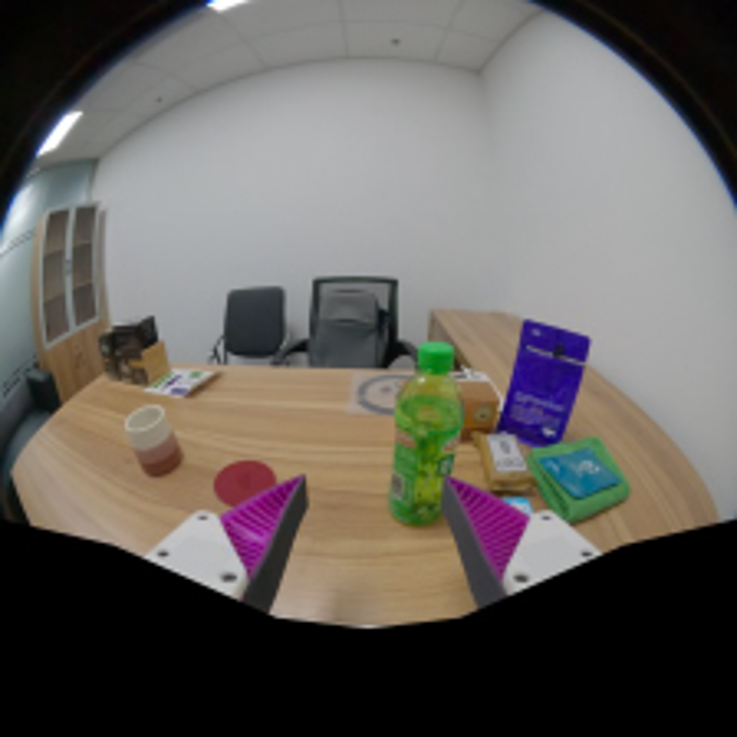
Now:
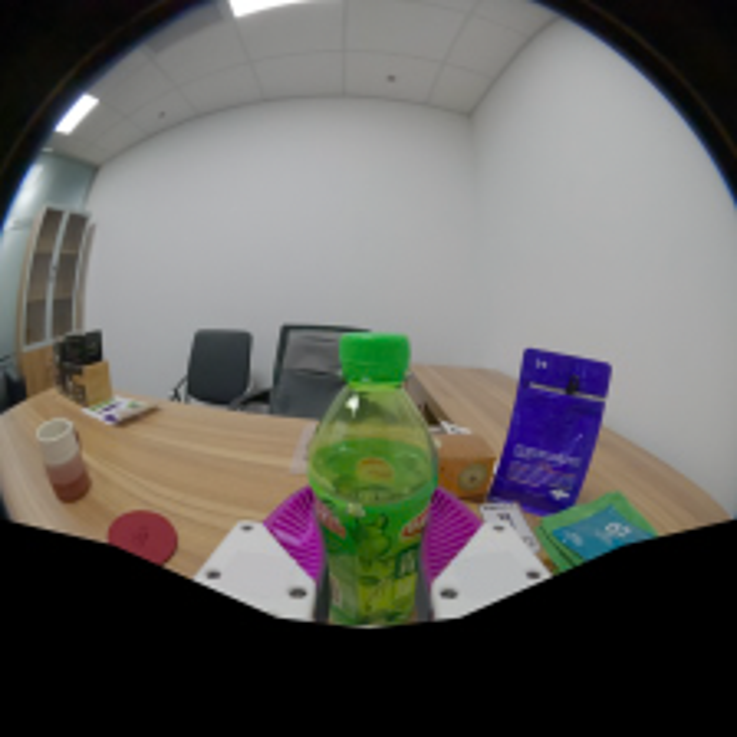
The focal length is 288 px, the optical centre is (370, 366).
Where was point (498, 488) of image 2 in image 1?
[502, 424]
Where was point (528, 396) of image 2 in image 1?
[525, 355]
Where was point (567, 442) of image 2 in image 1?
[554, 393]
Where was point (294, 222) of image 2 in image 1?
[314, 180]
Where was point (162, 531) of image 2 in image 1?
[261, 473]
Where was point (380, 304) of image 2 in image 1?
[403, 252]
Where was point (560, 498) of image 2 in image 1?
[549, 435]
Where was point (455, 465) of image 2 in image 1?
[470, 405]
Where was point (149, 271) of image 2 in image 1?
[172, 242]
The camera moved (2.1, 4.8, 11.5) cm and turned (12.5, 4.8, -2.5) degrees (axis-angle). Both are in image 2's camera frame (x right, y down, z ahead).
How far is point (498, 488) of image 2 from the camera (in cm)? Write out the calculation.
Match in image 1: (502, 424)
Lens distortion: too large to triangulate
Estimated depth ≈ 30.8 cm
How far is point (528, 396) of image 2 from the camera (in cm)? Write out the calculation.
Match in image 1: (525, 355)
Lens distortion: too large to triangulate
Estimated depth ≈ 29.8 cm
